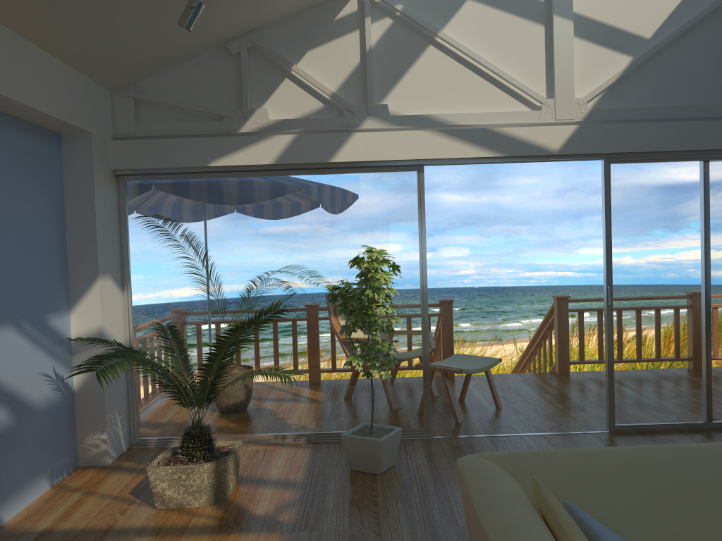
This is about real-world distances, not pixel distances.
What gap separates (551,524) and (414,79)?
340cm

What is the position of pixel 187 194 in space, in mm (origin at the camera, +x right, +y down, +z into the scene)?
(-1249, -552, 4513)

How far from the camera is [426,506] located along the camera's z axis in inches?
131

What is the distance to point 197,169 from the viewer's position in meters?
4.42

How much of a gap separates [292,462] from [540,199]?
8062mm

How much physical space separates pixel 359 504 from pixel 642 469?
1.71m

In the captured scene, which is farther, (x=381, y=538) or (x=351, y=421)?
(x=351, y=421)

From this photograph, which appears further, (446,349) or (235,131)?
(446,349)

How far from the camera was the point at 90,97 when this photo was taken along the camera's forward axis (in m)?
4.08

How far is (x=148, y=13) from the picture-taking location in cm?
357

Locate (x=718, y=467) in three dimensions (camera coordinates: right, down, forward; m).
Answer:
(1.21, 0.67, 2.11)

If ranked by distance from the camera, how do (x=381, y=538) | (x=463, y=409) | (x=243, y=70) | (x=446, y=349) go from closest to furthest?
(x=381, y=538) < (x=243, y=70) < (x=463, y=409) < (x=446, y=349)

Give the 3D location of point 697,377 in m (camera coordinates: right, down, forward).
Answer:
(2.43, 0.77, 4.51)

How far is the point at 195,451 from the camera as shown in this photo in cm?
351

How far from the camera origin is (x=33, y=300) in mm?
3665

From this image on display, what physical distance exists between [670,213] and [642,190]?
0.26 meters

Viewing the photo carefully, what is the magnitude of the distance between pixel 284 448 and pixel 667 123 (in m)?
3.52

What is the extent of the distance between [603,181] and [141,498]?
366cm

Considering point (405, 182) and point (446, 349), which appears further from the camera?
point (446, 349)

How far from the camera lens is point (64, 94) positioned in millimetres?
3714

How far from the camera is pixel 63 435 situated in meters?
3.98

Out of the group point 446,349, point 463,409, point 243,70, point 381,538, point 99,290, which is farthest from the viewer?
point 446,349

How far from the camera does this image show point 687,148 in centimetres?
438
